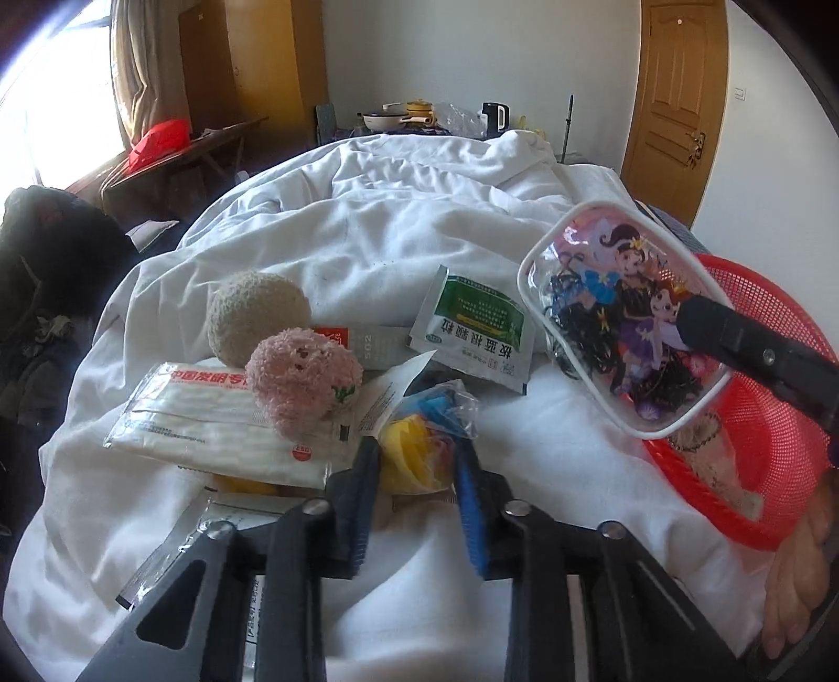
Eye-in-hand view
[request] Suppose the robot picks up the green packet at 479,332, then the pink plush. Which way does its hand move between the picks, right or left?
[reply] Left.
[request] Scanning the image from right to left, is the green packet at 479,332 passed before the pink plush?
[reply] Yes.
